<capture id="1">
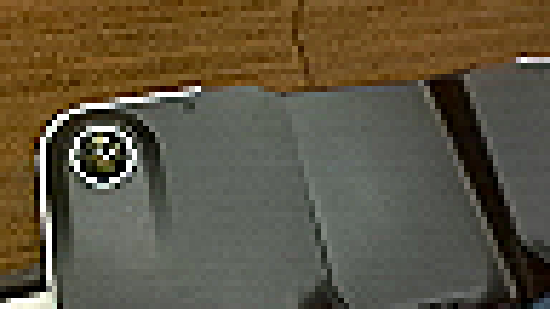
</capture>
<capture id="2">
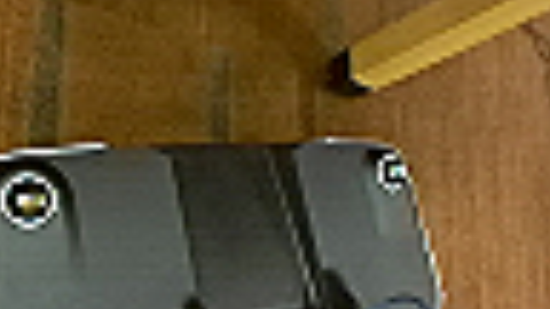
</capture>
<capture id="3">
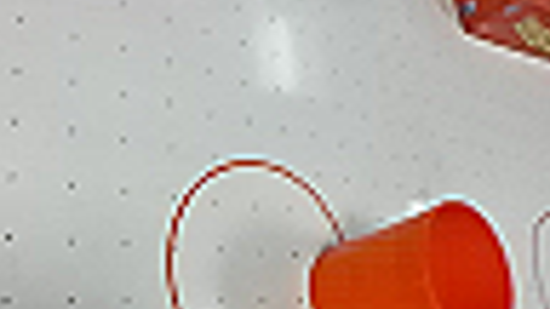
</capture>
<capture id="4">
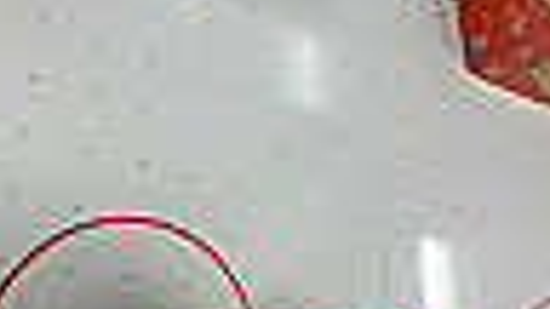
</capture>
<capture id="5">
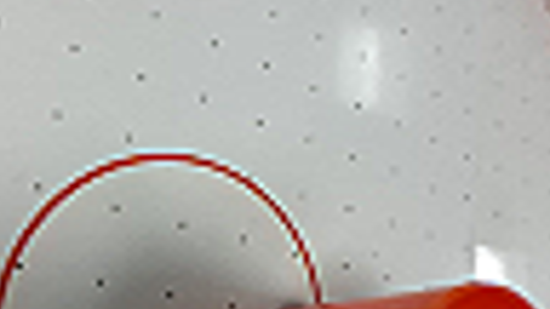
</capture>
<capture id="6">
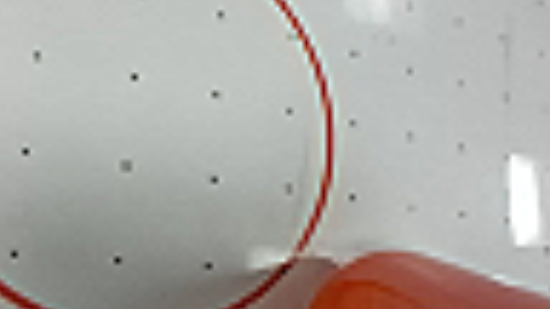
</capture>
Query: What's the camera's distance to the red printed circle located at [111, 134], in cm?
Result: 14.0 cm
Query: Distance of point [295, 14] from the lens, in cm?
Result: 17.9 cm
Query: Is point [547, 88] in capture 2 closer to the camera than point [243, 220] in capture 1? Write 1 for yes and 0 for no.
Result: 0
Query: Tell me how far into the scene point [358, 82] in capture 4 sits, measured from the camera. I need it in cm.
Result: 33.3 cm
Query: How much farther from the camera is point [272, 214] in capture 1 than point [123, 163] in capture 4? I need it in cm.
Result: 23.8 cm
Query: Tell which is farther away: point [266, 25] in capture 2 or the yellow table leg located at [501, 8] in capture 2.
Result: Point [266, 25] in capture 2
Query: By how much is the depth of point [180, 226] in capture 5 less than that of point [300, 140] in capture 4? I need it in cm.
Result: 10.2 cm
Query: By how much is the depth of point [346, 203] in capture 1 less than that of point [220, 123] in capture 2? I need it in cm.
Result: 51.7 cm
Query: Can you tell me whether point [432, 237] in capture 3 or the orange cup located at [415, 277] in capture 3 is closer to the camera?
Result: The orange cup located at [415, 277] in capture 3
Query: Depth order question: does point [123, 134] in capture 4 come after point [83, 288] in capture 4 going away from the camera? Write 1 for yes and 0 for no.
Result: 1
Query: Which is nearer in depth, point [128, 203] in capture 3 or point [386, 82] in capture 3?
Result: Point [128, 203] in capture 3
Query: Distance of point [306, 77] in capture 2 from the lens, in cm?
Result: 118.4 cm
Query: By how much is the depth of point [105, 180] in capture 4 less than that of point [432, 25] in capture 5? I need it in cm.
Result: 8.1 cm
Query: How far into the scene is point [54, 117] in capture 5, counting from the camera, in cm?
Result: 16.9 cm
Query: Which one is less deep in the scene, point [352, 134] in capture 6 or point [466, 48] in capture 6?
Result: Point [352, 134] in capture 6
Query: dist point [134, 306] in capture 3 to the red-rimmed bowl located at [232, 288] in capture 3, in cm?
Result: 5.4 cm
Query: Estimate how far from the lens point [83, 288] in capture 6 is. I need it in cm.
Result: 12.8 cm
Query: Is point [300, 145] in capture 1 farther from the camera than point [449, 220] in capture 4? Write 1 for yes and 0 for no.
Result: 1
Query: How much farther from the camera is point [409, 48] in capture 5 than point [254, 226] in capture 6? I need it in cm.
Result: 12.4 cm
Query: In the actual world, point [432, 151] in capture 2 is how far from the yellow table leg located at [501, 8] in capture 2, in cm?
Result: 52.6 cm
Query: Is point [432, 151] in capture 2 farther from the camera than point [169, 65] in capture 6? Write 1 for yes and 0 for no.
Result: 1
